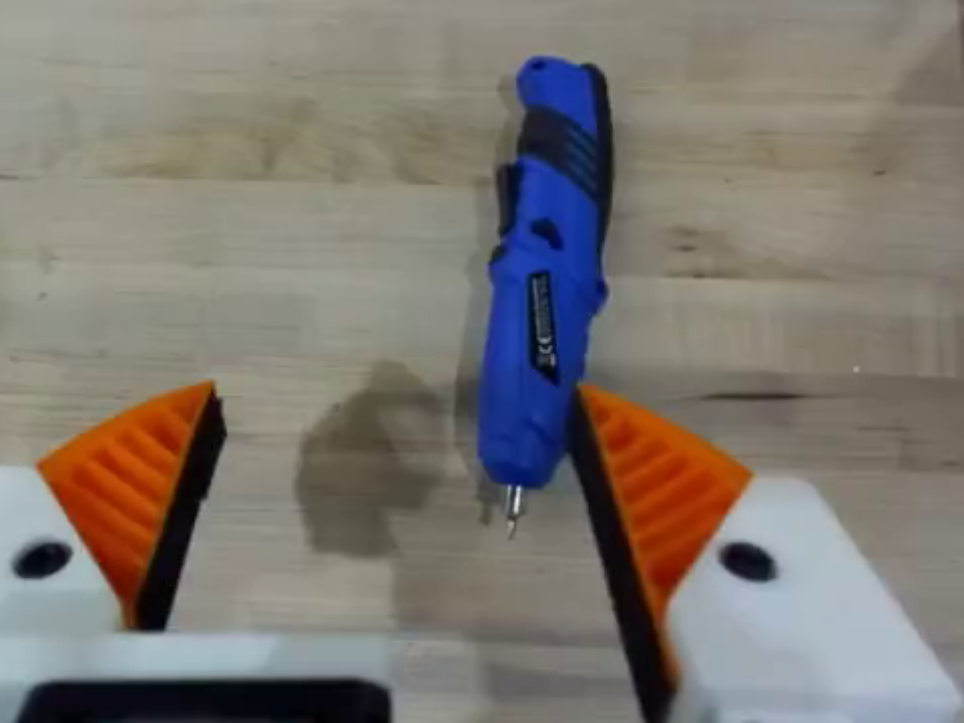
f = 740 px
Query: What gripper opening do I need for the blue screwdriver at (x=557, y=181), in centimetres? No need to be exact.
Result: 5 centimetres, roughly.
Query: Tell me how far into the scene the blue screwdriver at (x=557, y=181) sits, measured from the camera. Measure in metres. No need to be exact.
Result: Its depth is about 0.34 metres.
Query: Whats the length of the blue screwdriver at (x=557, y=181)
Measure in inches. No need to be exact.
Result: It's about 8 inches long.
